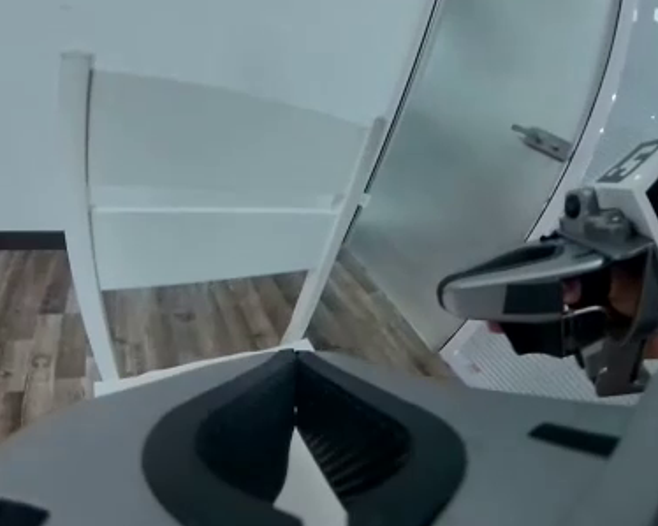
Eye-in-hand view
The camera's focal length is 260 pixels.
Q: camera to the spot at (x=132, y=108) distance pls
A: 6.5 inches.
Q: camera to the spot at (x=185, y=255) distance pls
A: 11.8 inches.
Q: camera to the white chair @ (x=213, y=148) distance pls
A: 9.3 inches.
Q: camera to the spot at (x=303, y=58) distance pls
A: 38.5 inches.
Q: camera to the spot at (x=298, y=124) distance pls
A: 10.7 inches.
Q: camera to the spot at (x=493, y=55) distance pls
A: 37.0 inches.
